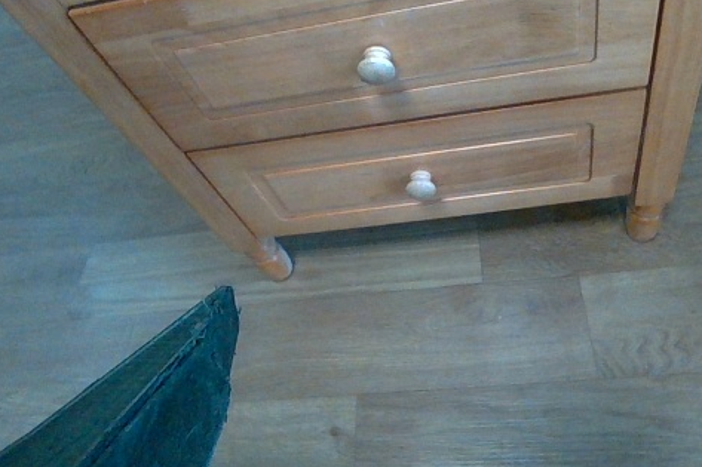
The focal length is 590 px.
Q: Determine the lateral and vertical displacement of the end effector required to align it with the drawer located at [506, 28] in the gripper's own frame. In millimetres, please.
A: Right: 46 mm / down: 41 mm.
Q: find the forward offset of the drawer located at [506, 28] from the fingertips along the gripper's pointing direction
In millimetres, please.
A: 292 mm.
